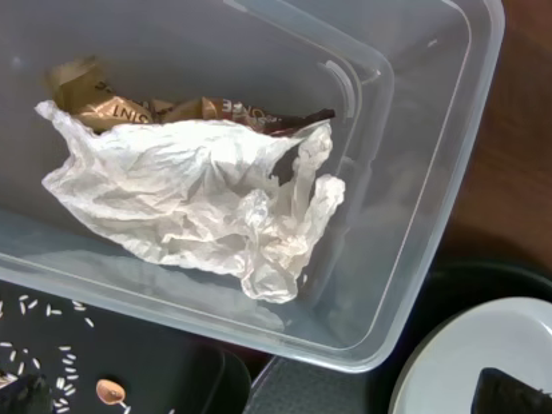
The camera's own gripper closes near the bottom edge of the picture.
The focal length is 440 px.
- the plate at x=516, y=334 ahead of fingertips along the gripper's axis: 20 centimeters
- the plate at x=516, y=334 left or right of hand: right
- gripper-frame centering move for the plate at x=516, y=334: right: 19 centimeters, down: 14 centimeters
